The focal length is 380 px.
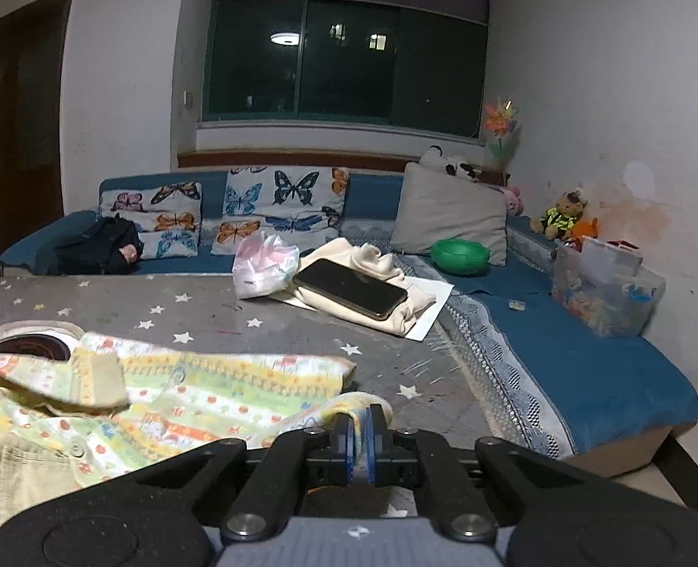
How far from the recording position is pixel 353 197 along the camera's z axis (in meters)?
1.928

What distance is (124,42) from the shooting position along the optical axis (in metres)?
1.584

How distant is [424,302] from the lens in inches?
21.96

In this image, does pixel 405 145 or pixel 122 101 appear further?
pixel 405 145

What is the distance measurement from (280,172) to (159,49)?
1079 millimetres

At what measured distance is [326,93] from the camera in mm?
2514

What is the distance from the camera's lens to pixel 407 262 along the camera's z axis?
1744 mm

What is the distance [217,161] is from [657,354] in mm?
2414

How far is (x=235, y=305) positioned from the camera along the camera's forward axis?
54.6 centimetres

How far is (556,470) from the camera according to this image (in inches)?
2.64

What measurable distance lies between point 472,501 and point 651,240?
5.305ft

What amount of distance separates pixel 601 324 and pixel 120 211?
2226 millimetres

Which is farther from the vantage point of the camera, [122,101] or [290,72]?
[290,72]

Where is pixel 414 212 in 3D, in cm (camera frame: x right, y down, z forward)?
(32.3, -35.6, 186.7)

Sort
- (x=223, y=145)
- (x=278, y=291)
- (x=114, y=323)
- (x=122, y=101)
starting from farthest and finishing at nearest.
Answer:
(x=223, y=145) > (x=122, y=101) > (x=278, y=291) > (x=114, y=323)

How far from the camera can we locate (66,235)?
56.84 inches

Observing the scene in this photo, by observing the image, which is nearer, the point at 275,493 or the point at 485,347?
the point at 275,493

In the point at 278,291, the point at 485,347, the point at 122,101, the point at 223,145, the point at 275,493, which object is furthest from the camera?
the point at 223,145

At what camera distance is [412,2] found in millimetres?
2280

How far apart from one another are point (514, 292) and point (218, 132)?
2118 millimetres

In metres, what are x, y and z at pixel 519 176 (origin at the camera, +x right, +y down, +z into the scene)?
(1.054, -0.689, 2.164)

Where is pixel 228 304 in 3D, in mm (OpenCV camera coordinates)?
(-178, 28, 549)

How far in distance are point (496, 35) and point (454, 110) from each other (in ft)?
2.379
